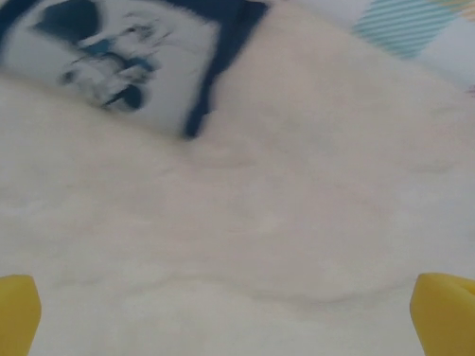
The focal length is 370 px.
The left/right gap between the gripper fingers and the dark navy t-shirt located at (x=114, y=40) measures 0.104 m left.
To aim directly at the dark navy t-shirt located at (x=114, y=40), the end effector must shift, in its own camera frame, up.
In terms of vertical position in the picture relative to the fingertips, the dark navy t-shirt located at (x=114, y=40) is further up.
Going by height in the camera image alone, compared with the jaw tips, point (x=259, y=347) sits lower.
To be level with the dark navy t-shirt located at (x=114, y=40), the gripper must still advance 0.305 m.
